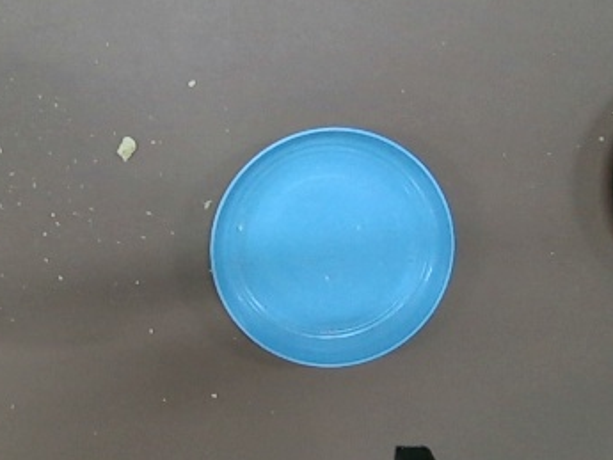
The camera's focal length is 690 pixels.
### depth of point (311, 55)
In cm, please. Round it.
I'd say 56 cm.

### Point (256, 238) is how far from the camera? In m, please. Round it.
Roughly 0.57 m.

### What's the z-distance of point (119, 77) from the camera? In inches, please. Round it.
Roughly 21 in from the viewpoint.

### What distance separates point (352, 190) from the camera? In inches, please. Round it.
Point (352, 190) sits about 23 in away.

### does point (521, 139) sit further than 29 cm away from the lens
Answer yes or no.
Yes

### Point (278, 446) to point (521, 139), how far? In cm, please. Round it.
Straight line: 34 cm.

